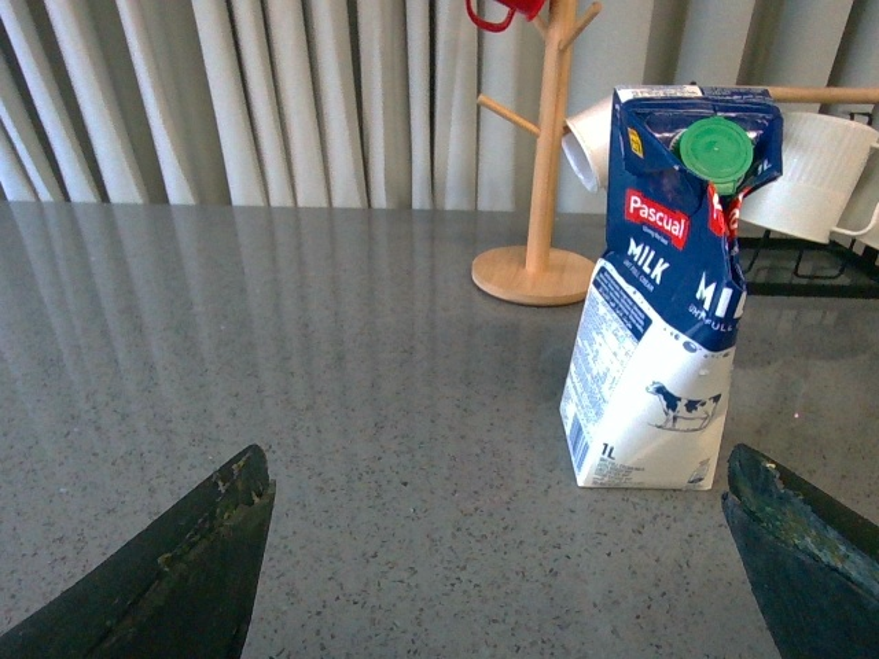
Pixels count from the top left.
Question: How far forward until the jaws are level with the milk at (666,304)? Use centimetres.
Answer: About 14.0 centimetres along the axis.

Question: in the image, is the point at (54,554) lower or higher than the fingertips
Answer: The point at (54,554) is lower in the image.

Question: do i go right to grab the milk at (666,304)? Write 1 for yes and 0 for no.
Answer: 1

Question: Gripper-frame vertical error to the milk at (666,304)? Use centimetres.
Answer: It's 3.9 centimetres down in the gripper's frame.

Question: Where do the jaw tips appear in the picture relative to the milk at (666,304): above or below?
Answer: In the picture, the jaw tips are below the milk at (666,304).

